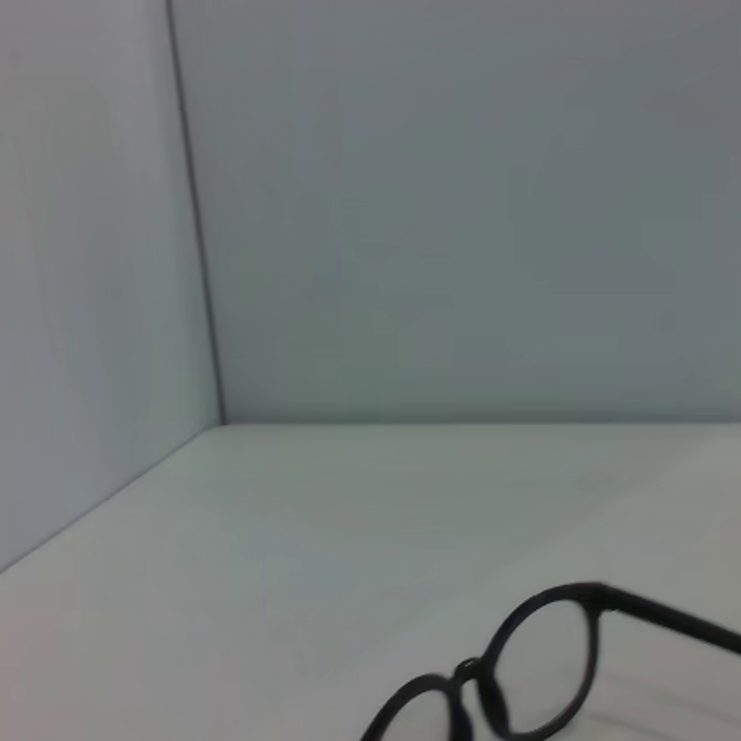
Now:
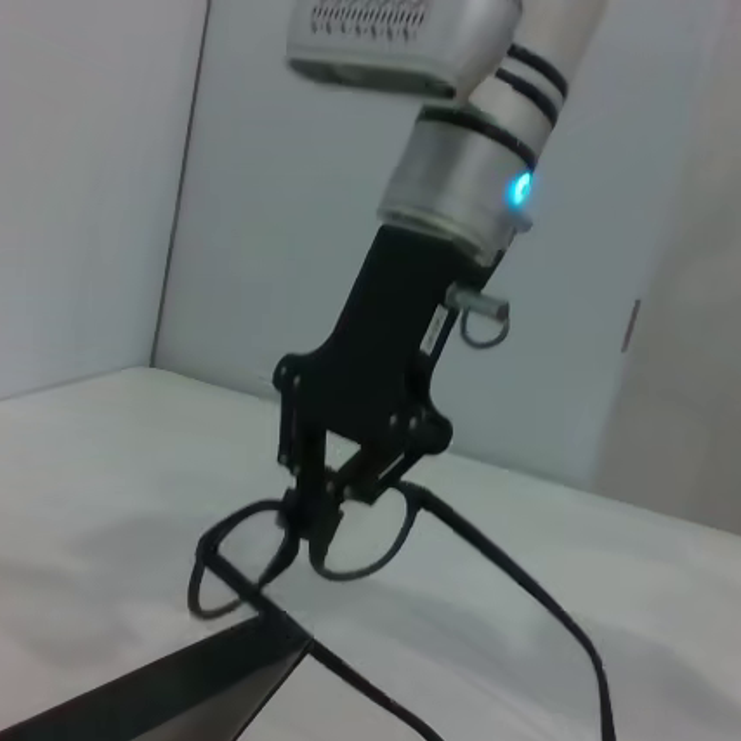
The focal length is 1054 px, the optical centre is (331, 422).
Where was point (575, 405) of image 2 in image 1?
[715, 327]
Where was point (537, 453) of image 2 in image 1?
[685, 395]
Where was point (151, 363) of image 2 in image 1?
[222, 420]
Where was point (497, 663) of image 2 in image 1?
out of view
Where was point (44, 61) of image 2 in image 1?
out of view
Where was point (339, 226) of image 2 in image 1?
[382, 209]
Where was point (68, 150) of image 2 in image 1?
[58, 224]
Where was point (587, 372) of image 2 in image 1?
[719, 285]
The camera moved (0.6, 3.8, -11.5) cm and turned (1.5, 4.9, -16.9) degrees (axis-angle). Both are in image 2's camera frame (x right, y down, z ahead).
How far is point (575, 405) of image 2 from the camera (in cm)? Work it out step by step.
Match in image 1: (715, 327)
Lens distortion: small
With the camera's turn undone = (715, 327) rotated by (-1.5, -4.9, 16.9) degrees = (623, 456)
Shift in y = 456 - 405 = 51 px
Pixels from centre = 456 - 422 = 34 px
Depth = (focal length * move down - pixels from centre * move ahead) / shift = (1054 * 3.8 - 34 * (-11.5)) / 51 = (4005.2 - (-391)) / 51 = 4396.2 / 51 = 86.2 cm
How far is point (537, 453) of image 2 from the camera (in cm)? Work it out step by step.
Match in image 1: (685, 395)
Lens distortion: small
With the camera's turn undone = (685, 395) rotated by (-1.5, -4.9, 16.9) degrees = (578, 511)
Shift in y = 511 - 453 = 58 px
Pixels from centre = 511 - 422 = 89 px
Depth = (focal length * move down - pixels from centre * move ahead) / shift = (1054 * 3.8 - 89 * (-11.5)) / 58 = (4005.2 - (-1023.5)) / 58 = 5028.7 / 58 = 86.7 cm
